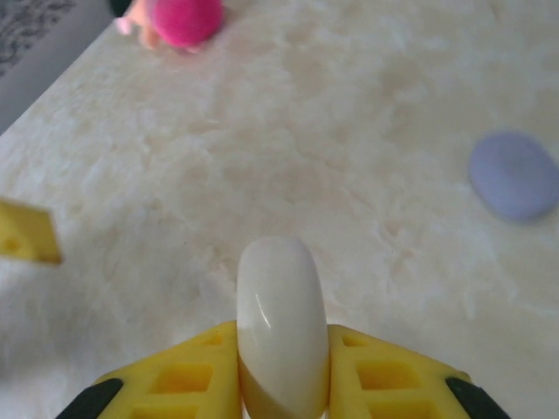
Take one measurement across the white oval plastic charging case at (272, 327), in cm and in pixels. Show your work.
Real span ≈ 1.9 cm
Edge pixels: (238, 329), (327, 326)
Span in the image = √((327 - 238)² + (329 - 326)²) = 89 px
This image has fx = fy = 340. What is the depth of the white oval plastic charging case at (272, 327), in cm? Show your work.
Depth = focal length · real span / span in the image = 340 · 1.9 / 89 = 7.3 cm
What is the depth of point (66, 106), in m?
0.492
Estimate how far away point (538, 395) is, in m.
0.181
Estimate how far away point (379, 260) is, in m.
0.241
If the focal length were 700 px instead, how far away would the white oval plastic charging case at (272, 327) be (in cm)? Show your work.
Depth = focal length · real span / span in the image = 700 · 1.9 / 89 = 14.9 cm
